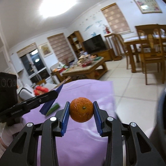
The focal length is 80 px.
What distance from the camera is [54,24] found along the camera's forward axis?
3.07 metres

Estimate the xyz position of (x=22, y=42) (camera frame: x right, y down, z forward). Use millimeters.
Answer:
(-2912, -2037, 2648)

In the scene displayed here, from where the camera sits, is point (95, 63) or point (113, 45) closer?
point (95, 63)

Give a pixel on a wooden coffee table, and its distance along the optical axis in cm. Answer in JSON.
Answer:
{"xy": [86, 70], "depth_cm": 191.7}

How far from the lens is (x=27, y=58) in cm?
298.1

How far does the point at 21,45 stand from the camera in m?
2.65

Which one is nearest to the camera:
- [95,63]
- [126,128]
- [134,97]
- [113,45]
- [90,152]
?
[126,128]

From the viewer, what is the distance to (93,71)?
1978mm

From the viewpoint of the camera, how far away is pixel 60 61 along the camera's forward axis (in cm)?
408.8

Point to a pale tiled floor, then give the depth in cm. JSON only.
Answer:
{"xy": [131, 81], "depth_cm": 147.8}

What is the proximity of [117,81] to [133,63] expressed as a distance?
63.6cm

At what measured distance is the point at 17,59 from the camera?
237.8 cm

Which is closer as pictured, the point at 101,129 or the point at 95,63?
the point at 101,129

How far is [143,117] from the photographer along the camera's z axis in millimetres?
746

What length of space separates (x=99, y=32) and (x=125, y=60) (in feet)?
6.14

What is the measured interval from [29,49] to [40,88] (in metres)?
2.65

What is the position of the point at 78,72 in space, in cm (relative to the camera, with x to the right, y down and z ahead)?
(-10.8, -29.1, 212.4)

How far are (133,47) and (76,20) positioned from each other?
3509 mm

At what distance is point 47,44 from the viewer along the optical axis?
3.54 m
